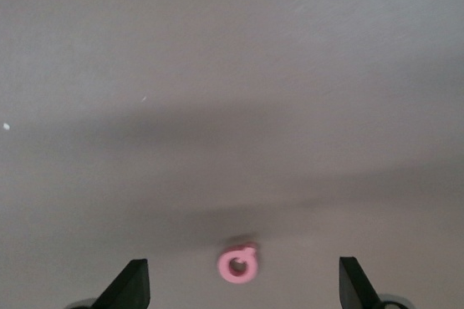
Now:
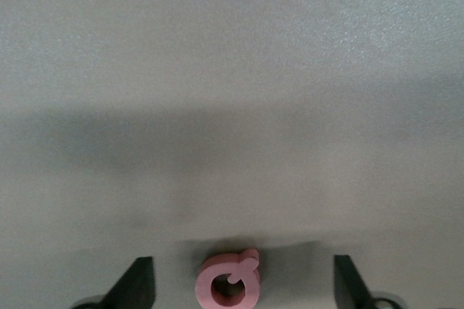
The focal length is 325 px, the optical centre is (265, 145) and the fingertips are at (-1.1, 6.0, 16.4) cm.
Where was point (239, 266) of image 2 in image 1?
[244, 253]
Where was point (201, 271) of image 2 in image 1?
[219, 255]
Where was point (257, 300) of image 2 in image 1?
[258, 272]
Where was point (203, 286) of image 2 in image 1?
[222, 265]
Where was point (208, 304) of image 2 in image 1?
[225, 275]
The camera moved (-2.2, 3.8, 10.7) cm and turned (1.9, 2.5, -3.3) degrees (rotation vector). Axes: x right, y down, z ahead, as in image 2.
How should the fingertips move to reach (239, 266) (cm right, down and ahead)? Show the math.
In image 1: (244, 253)
Lens distortion: small
Without the rotation = (244, 253) rotated by (-1.9, -2.5, 3.3) degrees = (223, 264)
Shift in x = 223 − 239 = -16 px
Pixels from centre = 223 − 265 = -42 px
Depth = (focal length × move right − pixels from centre × move ahead) / shift = (325 × (-2.2) − (-42) × 10.7) / (-16) = (-715 − (-449.4)) / (-16) = -265.6 / (-16) = 16.6 cm
Right of the camera = (x − centre x) × depth / focal length = (239 − 265) × 16.6 / 325 = -1.3 cm
Down from the camera = (y − centre y) × depth / focal length = (266 − 145) × 16.6 / 325 = 6.2 cm
Offset = (right, down, depth) − fingertips = (-1.3, 6.2, 16.6) − (-1.1, 6.0, 16.4) = (-0.2, 0.2, 0.2) cm
Would the fingertips close on that exact spot? yes
